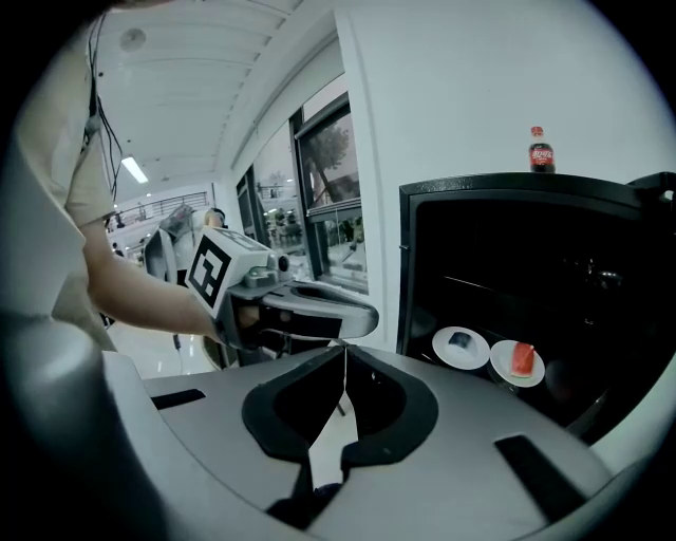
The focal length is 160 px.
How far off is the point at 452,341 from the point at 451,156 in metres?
0.59

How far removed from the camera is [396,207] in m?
0.63

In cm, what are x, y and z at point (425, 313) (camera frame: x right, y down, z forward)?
(17.3, 9.3, 31.9)

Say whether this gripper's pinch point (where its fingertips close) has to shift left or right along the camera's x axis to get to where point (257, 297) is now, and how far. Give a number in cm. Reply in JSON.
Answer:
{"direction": "left", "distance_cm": 6.4}

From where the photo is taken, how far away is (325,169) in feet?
3.96

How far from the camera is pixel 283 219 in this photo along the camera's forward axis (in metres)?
1.89

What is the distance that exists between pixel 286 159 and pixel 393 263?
1.61 metres

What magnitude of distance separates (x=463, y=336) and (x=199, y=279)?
52.2cm

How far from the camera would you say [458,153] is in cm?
40.2

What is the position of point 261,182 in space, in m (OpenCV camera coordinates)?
(-1.212, -1.275, 1.969)

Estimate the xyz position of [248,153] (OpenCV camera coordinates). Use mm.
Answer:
(-1502, -1817, 1920)

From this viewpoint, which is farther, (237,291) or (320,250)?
(320,250)

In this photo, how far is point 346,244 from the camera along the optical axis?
1334 mm

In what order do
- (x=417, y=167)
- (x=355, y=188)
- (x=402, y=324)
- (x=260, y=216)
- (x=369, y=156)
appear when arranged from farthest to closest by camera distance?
(x=260, y=216) → (x=355, y=188) → (x=369, y=156) → (x=417, y=167) → (x=402, y=324)

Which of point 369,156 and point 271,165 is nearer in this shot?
point 369,156

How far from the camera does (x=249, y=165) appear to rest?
1993mm

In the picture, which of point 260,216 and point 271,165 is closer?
point 271,165

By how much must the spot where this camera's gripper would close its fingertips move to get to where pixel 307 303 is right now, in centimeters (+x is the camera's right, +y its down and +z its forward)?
(-2.5, -2.5, 2.3)

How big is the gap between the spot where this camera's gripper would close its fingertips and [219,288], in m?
0.10

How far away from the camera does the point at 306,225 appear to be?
1476 millimetres

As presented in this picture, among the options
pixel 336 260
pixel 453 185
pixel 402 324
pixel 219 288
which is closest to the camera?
pixel 219 288

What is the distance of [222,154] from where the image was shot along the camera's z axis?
90.96 inches

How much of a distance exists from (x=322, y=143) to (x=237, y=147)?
2213mm

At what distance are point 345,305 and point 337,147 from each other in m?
1.35

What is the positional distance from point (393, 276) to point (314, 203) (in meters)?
1.08

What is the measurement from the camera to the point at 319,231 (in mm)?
1523

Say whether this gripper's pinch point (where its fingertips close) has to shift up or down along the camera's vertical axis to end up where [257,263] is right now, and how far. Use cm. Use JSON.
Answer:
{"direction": "up", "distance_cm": 6.0}
